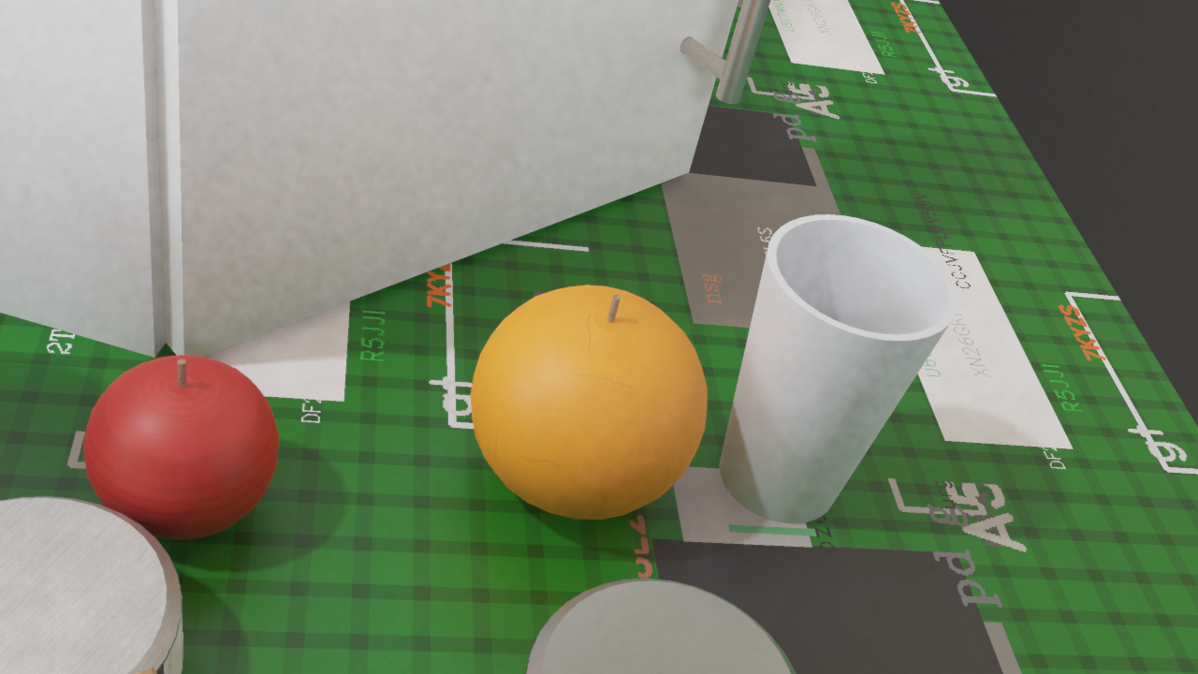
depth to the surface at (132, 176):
43 centimeters.
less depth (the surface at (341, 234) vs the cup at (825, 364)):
The cup at (825, 364).
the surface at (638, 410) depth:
42 centimeters.
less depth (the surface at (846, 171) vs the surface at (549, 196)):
The surface at (549, 196).
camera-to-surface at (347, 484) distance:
46 centimeters.
